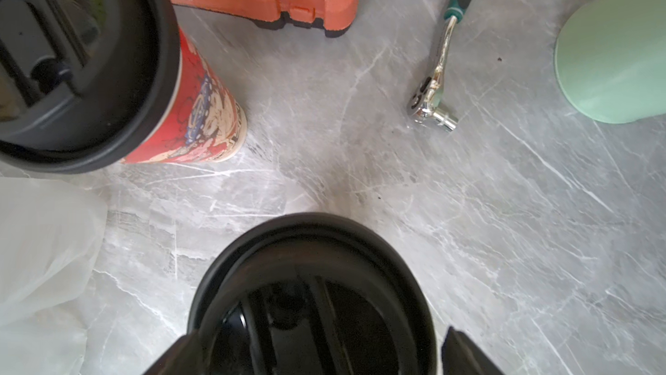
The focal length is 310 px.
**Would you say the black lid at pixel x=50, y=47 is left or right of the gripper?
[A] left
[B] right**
A

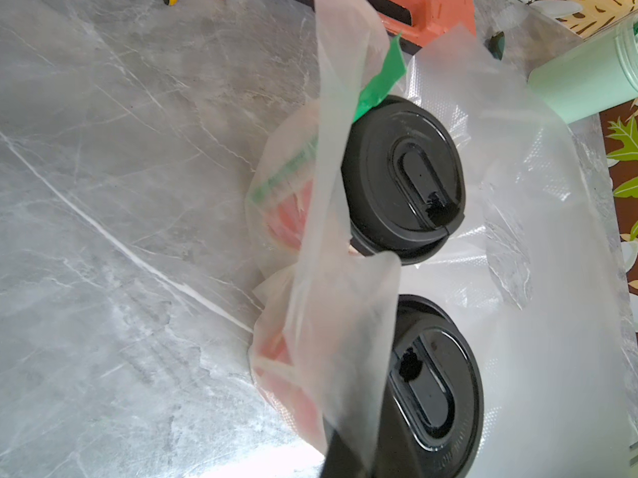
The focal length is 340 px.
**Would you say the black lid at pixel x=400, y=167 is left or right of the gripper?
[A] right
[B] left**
A

